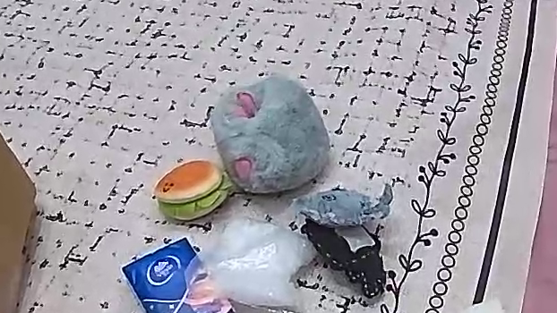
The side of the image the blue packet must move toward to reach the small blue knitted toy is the right.
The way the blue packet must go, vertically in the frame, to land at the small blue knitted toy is up.
